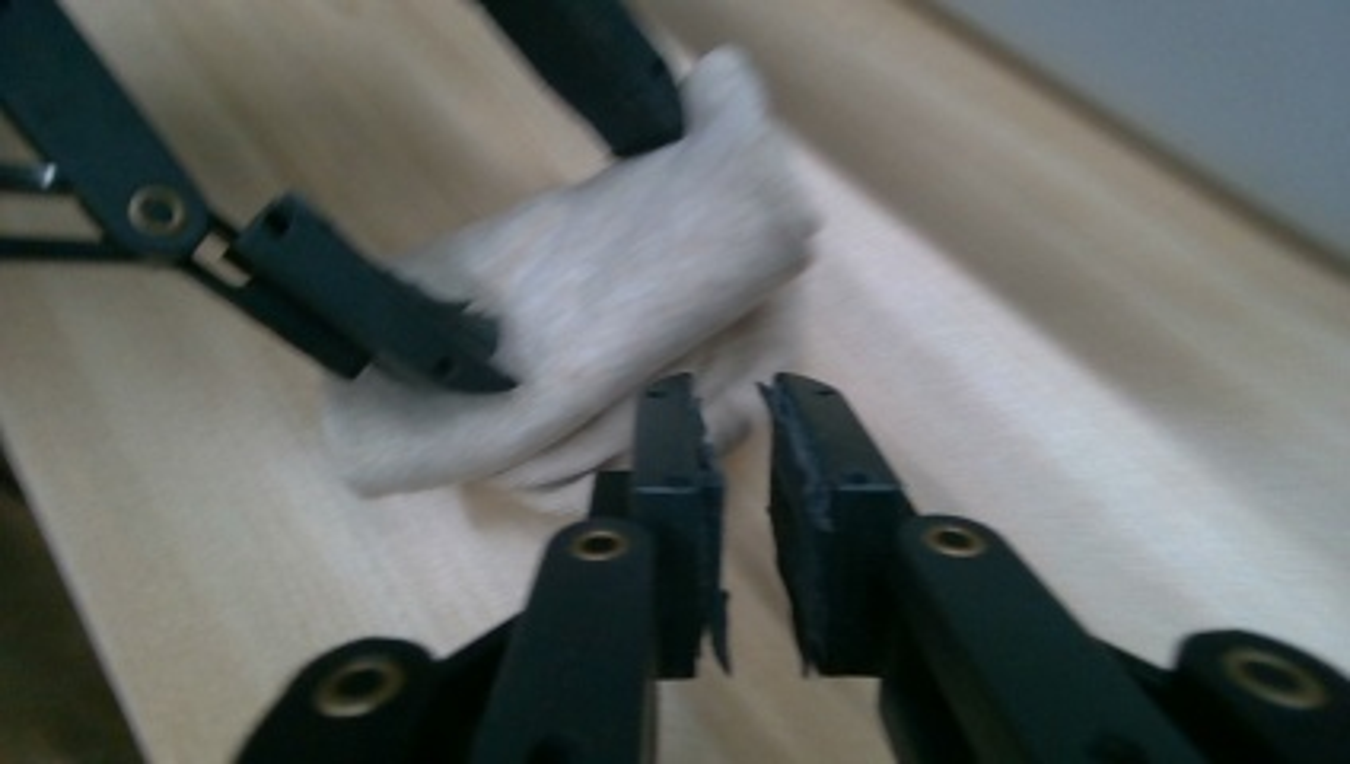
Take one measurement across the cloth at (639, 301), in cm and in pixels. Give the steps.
Physical size ≈ 9.0 cm
Edges: (361, 489), (799, 194)
Size in the image = √((799 − 361)² + (489 − 194)²) = 528 px
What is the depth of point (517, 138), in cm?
16.8
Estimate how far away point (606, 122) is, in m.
0.12
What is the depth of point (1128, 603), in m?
0.12
